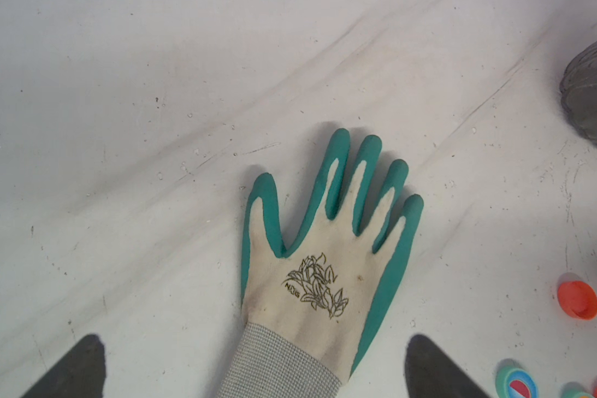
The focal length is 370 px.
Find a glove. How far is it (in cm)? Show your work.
Location: (311, 279)
Opposite edges: (241, 283), (381, 323)
Size in pixels = sqrt((381 - 241)^2 + (323 - 283)^2) = 146 px
Real size: about 10.2 cm
Depth = focal length * real size / size in pixels = 370 * 10.2 / 146 = 25.8 cm
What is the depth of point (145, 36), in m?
0.324
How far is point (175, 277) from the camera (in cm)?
26.6
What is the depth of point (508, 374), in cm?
26.0
